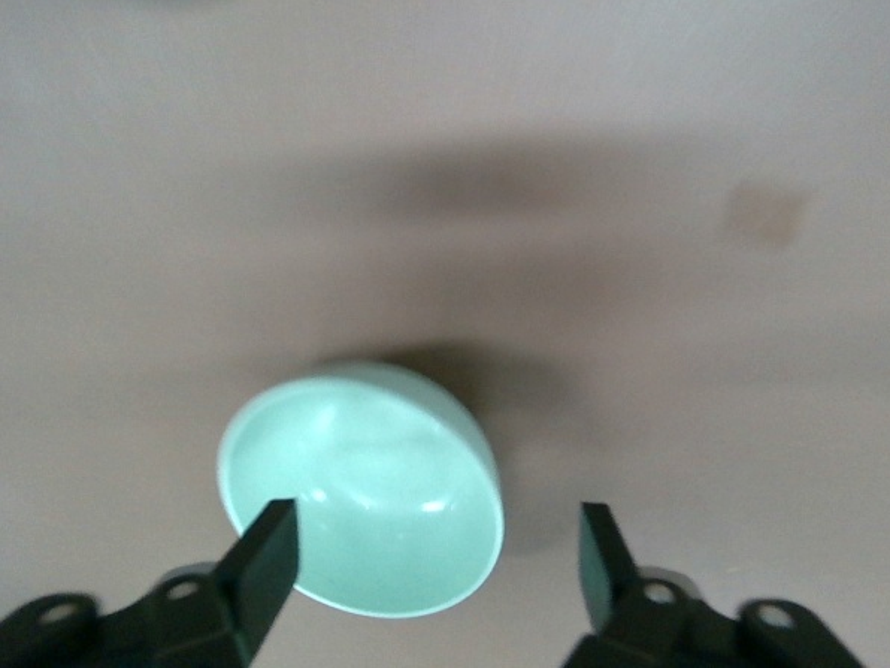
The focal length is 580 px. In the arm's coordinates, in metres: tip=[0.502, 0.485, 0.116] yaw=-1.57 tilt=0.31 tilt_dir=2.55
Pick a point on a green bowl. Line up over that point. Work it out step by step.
Green bowl: pixel (383, 462)
Going straight down, the gripper lands at: (500, 346)
Gap right in the picture ~ -0.057 m
Gap up in the picture ~ -0.061 m
Picture right, in the arm's axes = (cos(yaw), sin(yaw)) = (cos(-1.57), sin(-1.57)) = (0.001, -1.000)
Picture up, in the arm's axes = (-sin(yaw), cos(yaw)) = (1.000, 0.001)
Move = gap right * picture right + gap up * picture up = -0.057 * (0.001, -1.000) + (-0.061) * (1.000, 0.001) = (-0.061, 0.057) m
Target = tip + move = (0.502, 0.485) + (-0.061, 0.057) = (0.441, 0.542) m
Length of the move = sqrt((-0.061)**2 + 0.057**2) = 0.083 m
Lined up before the move (within 0.02 m)? 0.083 >= 0.02, so no
